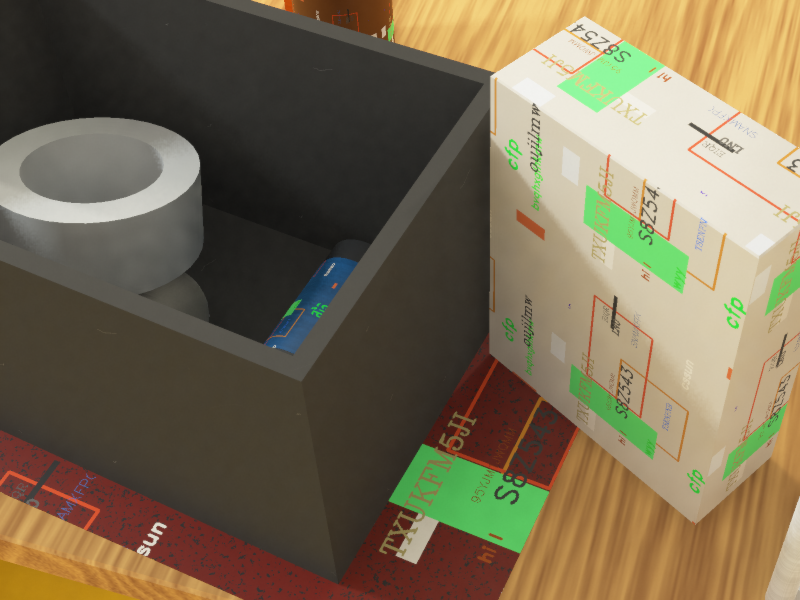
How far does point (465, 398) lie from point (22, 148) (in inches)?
10.97

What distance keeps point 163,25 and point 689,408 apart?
0.34 m

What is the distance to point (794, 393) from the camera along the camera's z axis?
710mm

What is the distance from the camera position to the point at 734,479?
2.171ft

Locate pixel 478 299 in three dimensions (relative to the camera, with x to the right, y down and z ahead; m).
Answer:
(0.042, 0.000, 0.706)

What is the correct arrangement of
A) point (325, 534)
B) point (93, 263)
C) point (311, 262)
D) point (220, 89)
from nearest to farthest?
point (325, 534)
point (93, 263)
point (220, 89)
point (311, 262)

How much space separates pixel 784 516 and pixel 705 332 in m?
0.15

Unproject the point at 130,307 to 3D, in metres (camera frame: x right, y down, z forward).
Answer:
(-0.113, 0.003, 0.549)

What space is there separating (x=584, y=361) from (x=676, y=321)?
91 mm

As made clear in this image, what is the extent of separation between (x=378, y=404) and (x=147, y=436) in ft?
0.37

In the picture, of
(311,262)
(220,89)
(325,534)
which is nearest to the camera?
(325,534)

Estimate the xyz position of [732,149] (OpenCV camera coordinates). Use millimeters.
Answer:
(138, -62, 544)

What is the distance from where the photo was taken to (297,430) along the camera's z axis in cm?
55.2

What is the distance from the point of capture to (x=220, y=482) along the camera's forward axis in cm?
62.9

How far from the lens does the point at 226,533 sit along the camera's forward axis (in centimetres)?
67.2

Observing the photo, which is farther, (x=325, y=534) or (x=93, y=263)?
(x=93, y=263)

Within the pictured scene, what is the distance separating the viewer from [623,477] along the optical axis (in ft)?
2.24

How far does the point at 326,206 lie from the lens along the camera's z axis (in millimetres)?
760

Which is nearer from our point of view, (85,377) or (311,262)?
(85,377)

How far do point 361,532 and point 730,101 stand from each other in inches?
15.65

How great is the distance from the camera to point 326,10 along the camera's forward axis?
0.83 m

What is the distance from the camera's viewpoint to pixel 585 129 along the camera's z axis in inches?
21.88

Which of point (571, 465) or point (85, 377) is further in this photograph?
point (571, 465)
